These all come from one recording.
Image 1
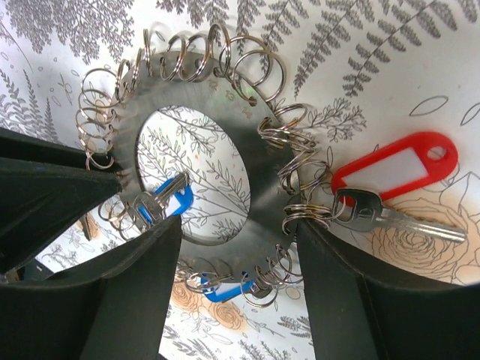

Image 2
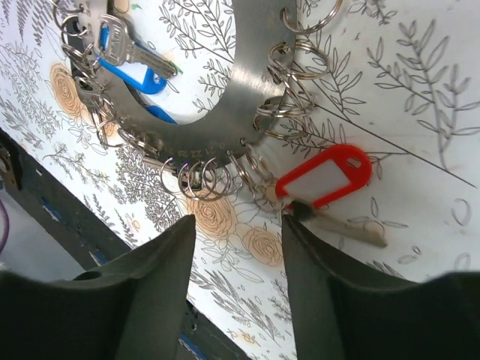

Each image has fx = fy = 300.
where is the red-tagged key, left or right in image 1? right
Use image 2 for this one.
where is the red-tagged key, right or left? right
